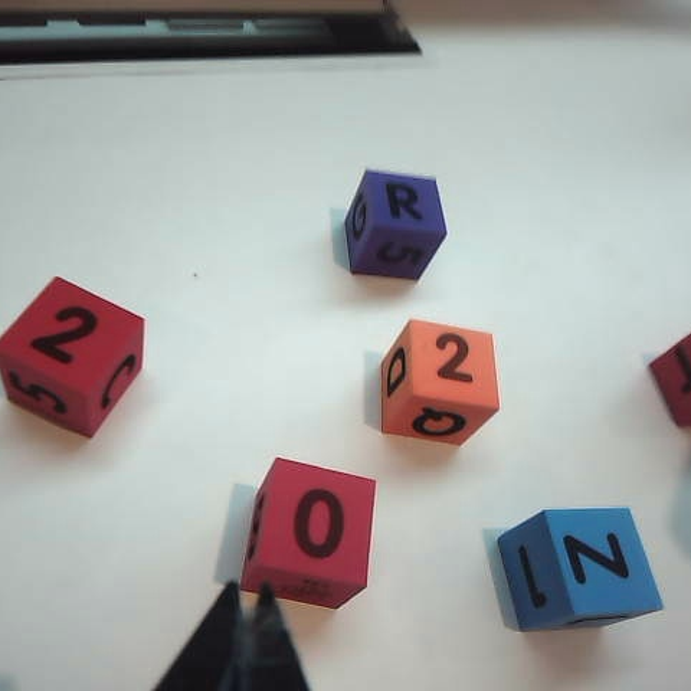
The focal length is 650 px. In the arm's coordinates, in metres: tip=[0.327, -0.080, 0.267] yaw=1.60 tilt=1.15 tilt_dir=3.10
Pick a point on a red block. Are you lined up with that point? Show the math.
Red block: pixel (69, 356)
Spot straight below the gripper: below the picture
Gap right in the picture ≈ -0.079 m
Gap up in the picture ≈ 0.154 m
Picture right, in the arm's axes = (cos(yaw), sin(yaw)) = (cos(1.60), sin(1.60)) = (-0.029, 1.000)
Picture up, in the arm's axes = (-sin(yaw), cos(yaw)) = (-1.000, -0.029)
Move = gap right × picture right + gap up × picture up = -0.079 × (-0.029, 1.000) + 0.154 × (-1.000, -0.029) = (-0.152, -0.083) m
New position = tip + move = (0.327, -0.080) + (-0.152, -0.083) = (0.175, -0.163) m
Length of the move = √((-0.152)² + (-0.083)²) = 0.173 m
Lined up (within 0.02 m)? 0.173 ≥ 0.02, so no
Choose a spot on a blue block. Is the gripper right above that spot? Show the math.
Blue block: pixel (575, 562)
Spot straight below the gripper: below the picture
Gap right in the picture ≈ 0.170 m
Gap up in the picture ≈ 0.081 m
Picture right, in the arm's axes = (cos(yaw), sin(yaw)) = (cos(1.60), sin(1.60)) = (-0.029, 1.000)
Picture up, in the arm's axes = (-sin(yaw), cos(yaw)) = (-1.000, -0.029)
Move = gap right × picture right + gap up × picture up = 0.170 × (-0.029, 1.000) + 0.081 × (-1.000, -0.029) = (-0.086, 0.168) m
New position = tip + move = (0.327, -0.080) + (-0.086, 0.168) = (0.241, 0.088) m
Length of the move = √((-0.086)² + 0.168²) = 0.189 m
Lined up (within 0.02 m)? 0.189 ≥ 0.02, so no
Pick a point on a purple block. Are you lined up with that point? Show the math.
Purple block: pixel (395, 223)
Spot straight below the gripper: below the picture
Gap right in the picture ≈ 0.089 m
Gap up in the picture ≈ 0.283 m
Picture right, in the arm's axes = (cos(yaw), sin(yaw)) = (cos(1.60), sin(1.60)) = (-0.029, 1.000)
Picture up, in the arm's axes = (-sin(yaw), cos(yaw)) = (-1.000, -0.029)
Move = gap right × picture right + gap up × picture up = 0.089 × (-0.029, 1.000) + 0.283 × (-1.000, -0.029) = (-0.286, 0.081) m
New position = tip + move = (0.327, -0.080) + (-0.286, 0.081) = (0.041, 0.001) m
Length of the move = √((-0.286)² + 0.081²) = 0.297 m
Lined up (within 0.02 m)? 0.297 ≥ 0.02, so no
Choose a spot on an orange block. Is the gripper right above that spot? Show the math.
Orange block: pixel (439, 392)
Spot straight below the gripper: below the picture
Gap right in the picture ≈ 0.110 m
Gap up in the picture ≈ 0.165 m
Picture right, in the arm's axes = (cos(yaw), sin(yaw)) = (cos(1.60), sin(1.60)) = (-0.029, 1.000)
Picture up, in the arm's axes = (-sin(yaw), cos(yaw)) = (-1.000, -0.029)
Move = gap right × picture right + gap up × picture up = 0.110 × (-0.029, 1.000) + 0.165 × (-1.000, -0.029) = (-0.168, 0.105) m
New position = tip + move = (0.327, -0.080) + (-0.168, 0.105) = (0.159, 0.025) m
Length of the move = √((-0.168)² + 0.105²) = 0.198 m
Lined up (within 0.02 m)? 0.198 ≥ 0.02, so no
